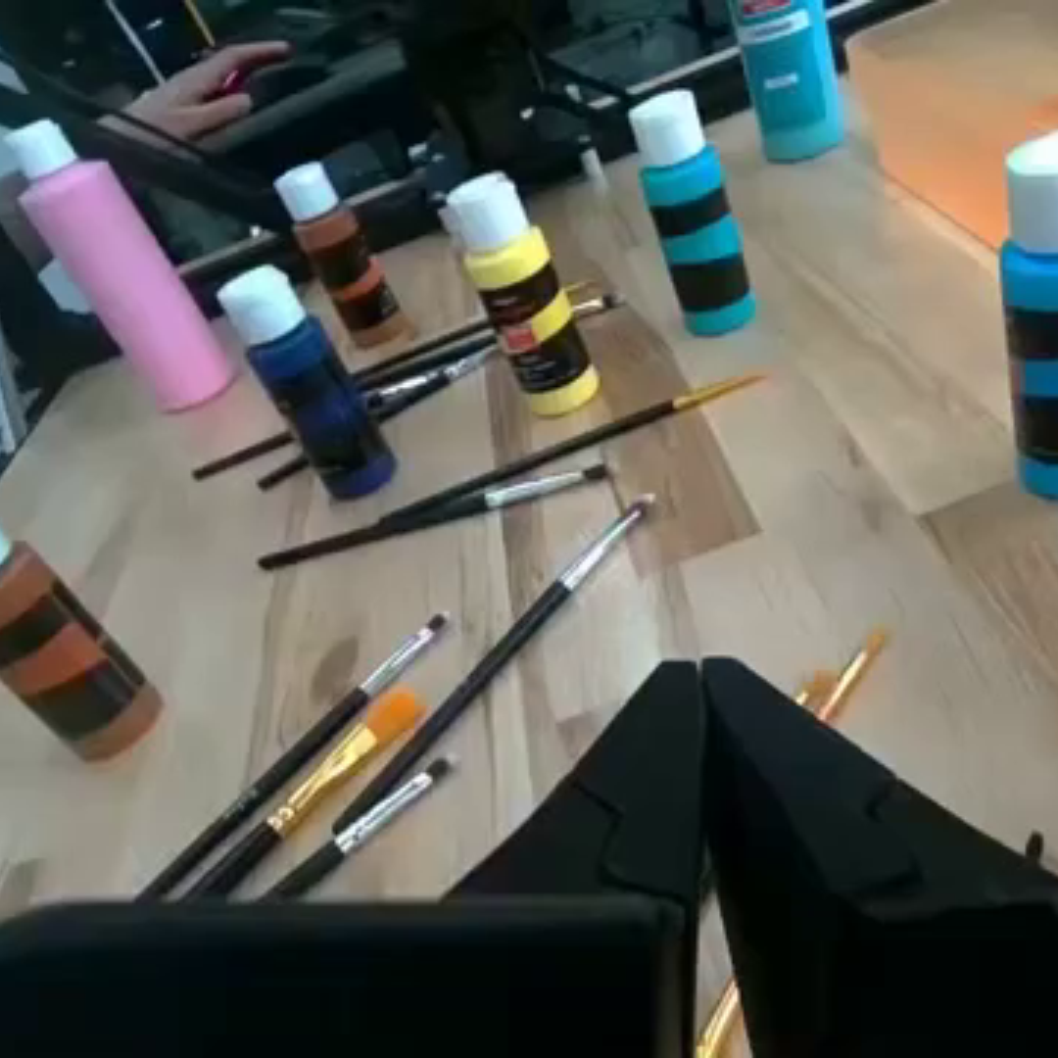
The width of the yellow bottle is 0.032 m.
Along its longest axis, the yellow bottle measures 0.102 m.
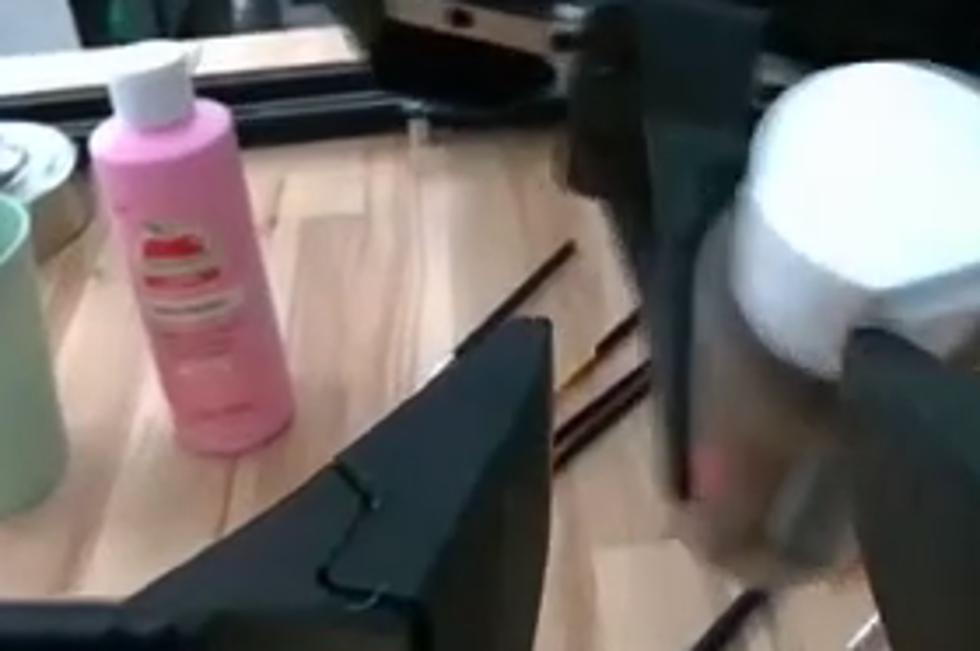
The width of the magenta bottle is 0.048 m.
